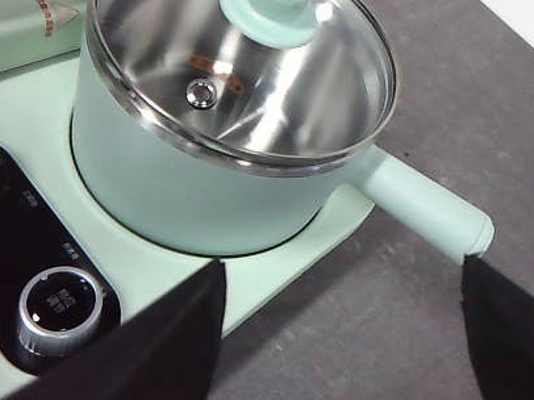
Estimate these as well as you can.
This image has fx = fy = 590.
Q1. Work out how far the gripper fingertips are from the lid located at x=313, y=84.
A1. about 8.2 in

